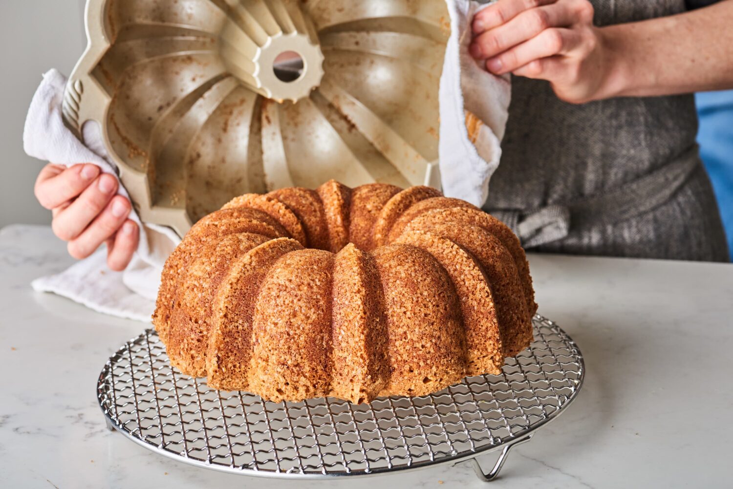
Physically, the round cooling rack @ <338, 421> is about 30.5 centimetres in length.
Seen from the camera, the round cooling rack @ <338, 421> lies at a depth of 69.9 centimetres.
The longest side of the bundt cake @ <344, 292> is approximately 24.5 centimetres.
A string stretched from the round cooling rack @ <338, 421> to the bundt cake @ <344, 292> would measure 8.9 centimetres.
